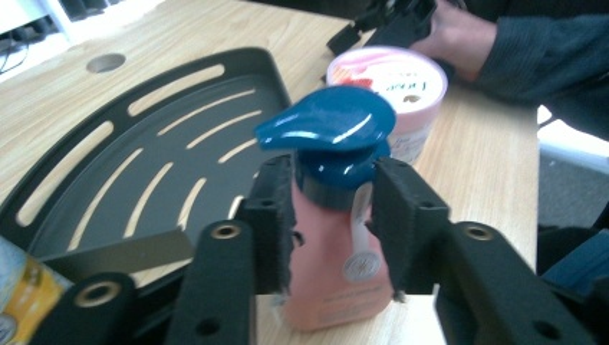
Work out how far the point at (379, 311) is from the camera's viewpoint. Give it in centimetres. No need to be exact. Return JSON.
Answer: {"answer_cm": 19}
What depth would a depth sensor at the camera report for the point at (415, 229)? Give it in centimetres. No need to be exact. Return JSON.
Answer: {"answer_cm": 8}
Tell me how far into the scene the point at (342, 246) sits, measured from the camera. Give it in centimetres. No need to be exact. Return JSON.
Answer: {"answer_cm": 14}
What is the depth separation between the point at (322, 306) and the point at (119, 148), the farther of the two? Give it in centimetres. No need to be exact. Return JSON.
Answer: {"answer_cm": 14}
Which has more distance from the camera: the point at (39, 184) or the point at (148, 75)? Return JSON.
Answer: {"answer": "point at (148, 75)"}
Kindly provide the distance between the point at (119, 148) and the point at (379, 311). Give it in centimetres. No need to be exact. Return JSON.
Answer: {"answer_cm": 28}
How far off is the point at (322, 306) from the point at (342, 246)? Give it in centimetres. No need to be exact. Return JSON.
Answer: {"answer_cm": 5}
